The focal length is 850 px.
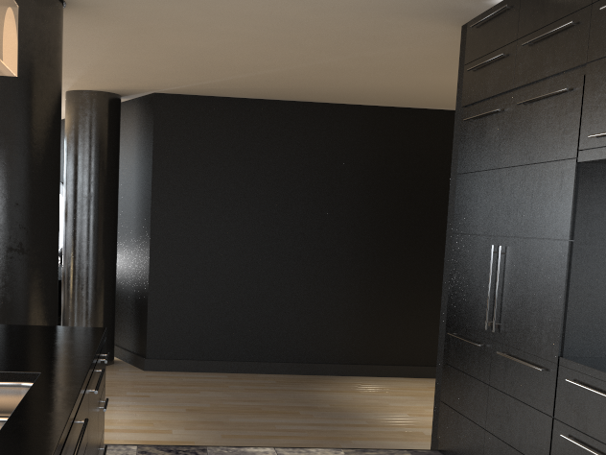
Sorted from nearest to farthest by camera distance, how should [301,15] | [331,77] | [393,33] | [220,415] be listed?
[301,15] < [393,33] < [220,415] < [331,77]

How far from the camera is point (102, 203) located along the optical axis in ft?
27.5

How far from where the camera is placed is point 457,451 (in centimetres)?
473

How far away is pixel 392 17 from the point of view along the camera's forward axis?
507 cm

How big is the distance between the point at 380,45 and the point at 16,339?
3562 millimetres

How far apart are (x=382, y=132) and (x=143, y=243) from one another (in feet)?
8.63

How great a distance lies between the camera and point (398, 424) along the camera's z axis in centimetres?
664

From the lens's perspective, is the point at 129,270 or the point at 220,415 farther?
the point at 129,270

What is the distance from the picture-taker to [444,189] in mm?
8823

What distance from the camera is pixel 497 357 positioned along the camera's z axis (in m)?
4.30

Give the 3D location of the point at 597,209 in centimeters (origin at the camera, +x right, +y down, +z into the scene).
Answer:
(123, -7, 369)

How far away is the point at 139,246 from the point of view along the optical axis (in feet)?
28.0

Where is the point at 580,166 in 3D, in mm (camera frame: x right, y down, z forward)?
(1147, -244, 3671)

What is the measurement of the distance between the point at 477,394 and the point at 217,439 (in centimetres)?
212

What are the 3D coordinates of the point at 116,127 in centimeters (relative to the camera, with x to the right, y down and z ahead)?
(-187, -100, 851)

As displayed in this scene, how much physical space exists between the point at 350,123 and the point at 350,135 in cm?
12

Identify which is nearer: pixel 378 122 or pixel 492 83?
pixel 492 83

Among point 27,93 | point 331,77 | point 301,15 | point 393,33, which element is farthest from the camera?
point 331,77

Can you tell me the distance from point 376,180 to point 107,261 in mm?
2823

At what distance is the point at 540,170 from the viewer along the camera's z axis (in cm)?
400

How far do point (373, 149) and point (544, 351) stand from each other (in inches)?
199

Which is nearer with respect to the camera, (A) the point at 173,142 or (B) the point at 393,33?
(B) the point at 393,33

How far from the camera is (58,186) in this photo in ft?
16.0
